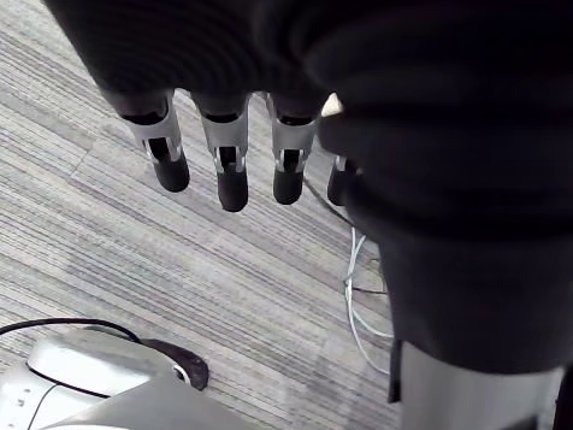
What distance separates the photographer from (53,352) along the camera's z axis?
0.22m

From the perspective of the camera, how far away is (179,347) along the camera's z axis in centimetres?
50.8

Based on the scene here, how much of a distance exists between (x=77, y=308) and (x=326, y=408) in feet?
1.36

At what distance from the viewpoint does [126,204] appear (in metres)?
0.56

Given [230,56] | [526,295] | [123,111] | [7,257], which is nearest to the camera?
[526,295]

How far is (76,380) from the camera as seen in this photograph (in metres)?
0.21

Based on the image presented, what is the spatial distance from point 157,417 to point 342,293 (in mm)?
541

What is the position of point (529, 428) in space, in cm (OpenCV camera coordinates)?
(4.3, 3.8, 6.3)

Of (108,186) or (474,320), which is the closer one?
(474,320)

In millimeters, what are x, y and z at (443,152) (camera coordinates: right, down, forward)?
(20, -8, 49)

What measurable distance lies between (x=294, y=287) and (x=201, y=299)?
15.9cm

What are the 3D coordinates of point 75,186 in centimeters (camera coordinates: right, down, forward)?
(-32.2, -4.3, 54.6)

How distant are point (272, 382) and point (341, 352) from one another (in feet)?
0.44

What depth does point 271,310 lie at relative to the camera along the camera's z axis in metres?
0.58

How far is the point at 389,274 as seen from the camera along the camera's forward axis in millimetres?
62

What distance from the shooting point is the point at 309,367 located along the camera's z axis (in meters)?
0.57

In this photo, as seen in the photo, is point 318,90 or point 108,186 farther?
point 108,186

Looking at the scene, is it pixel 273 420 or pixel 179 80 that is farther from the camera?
pixel 273 420

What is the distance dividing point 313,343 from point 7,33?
0.69m

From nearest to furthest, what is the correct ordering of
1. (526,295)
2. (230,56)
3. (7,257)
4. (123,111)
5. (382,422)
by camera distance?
(526,295)
(230,56)
(123,111)
(7,257)
(382,422)

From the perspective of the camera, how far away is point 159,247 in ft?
1.83

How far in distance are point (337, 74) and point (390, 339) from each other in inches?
26.22

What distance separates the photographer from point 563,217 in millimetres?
48
